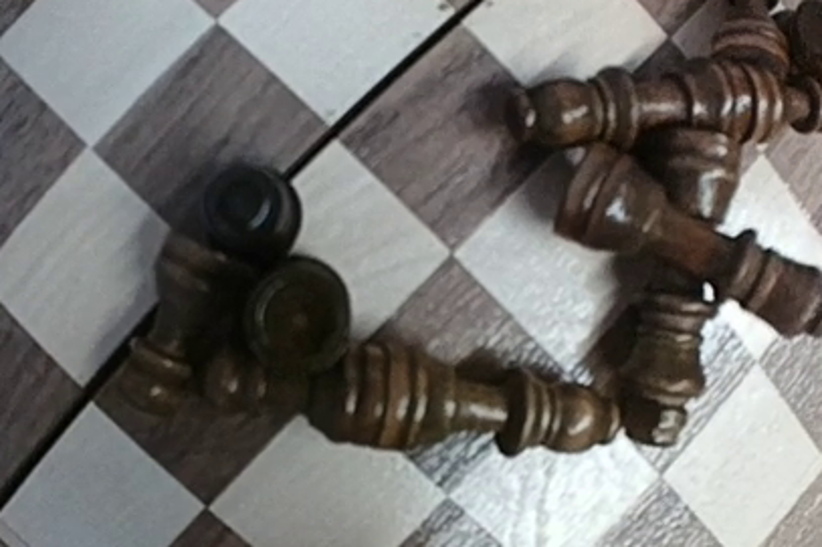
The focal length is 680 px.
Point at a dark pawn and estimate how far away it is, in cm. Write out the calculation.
Location: (253, 202)
Endpoints: (238, 256), (265, 167)
Apparent span = √((265 - 238)² + (256 - 167)²) = 93 px
Physical span ≈ 1.2 cm
Distance from the camera = focal length × physical span / apparent span = 680 × 1.2 / 93 = 8.8 cm
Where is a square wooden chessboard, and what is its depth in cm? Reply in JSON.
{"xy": [194, 21], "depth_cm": 10.5}
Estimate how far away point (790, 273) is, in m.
0.093
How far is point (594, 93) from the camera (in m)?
0.101
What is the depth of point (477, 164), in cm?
11.3
